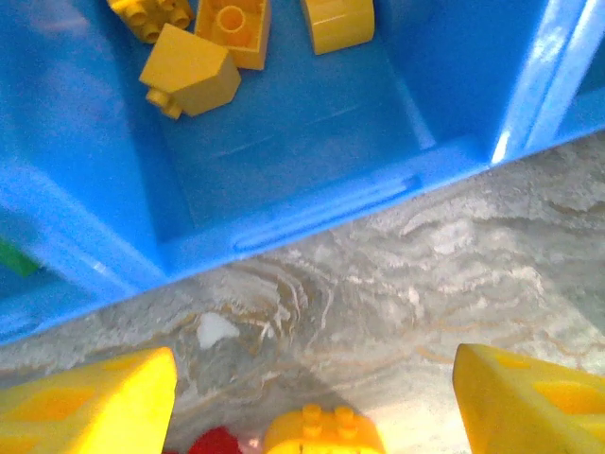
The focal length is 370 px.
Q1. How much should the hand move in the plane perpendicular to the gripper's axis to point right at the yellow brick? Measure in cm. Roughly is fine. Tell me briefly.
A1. 0cm right and 8cm down in the gripper frame.

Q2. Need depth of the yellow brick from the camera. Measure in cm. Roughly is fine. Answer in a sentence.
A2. I'd say 17cm.

